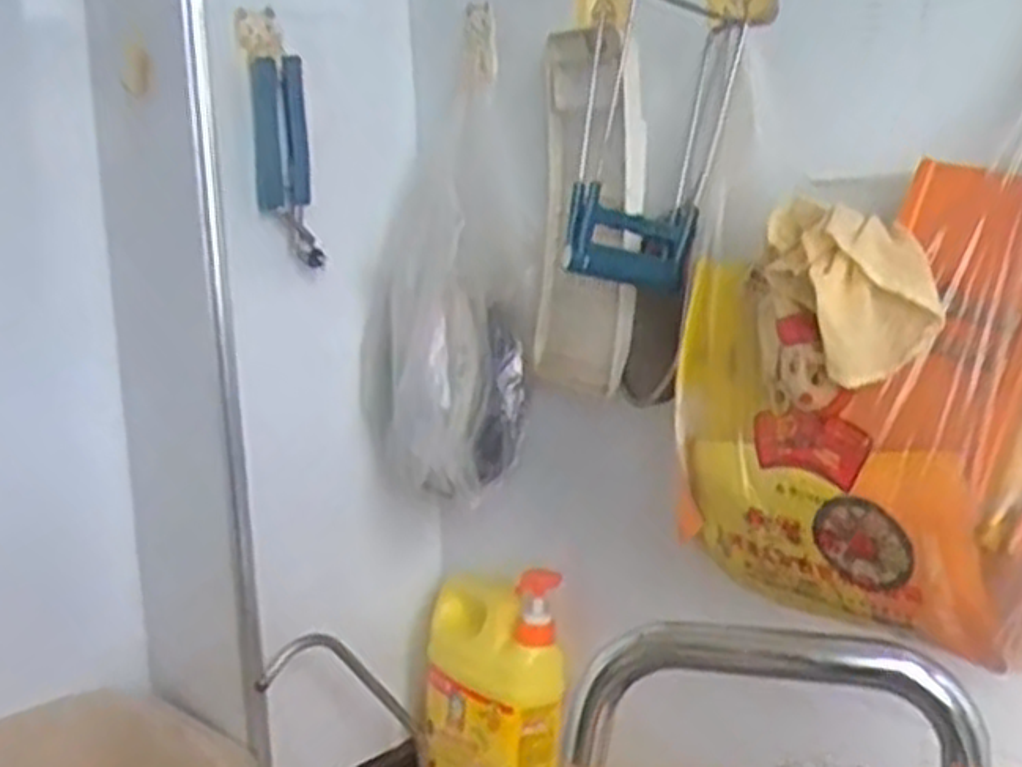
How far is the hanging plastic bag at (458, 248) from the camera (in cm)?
80.0
